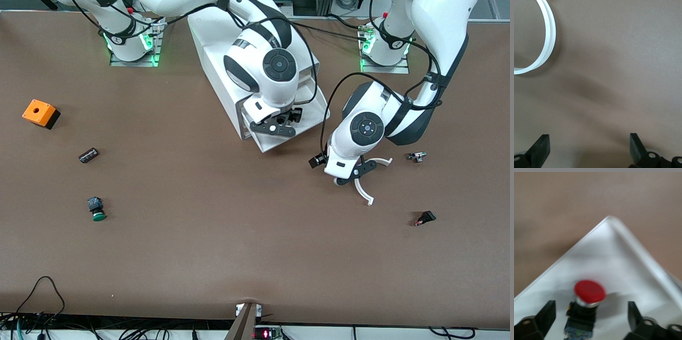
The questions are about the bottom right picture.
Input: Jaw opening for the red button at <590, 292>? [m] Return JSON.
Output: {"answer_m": 0.048}
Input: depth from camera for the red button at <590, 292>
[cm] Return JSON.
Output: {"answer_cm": 20.3}
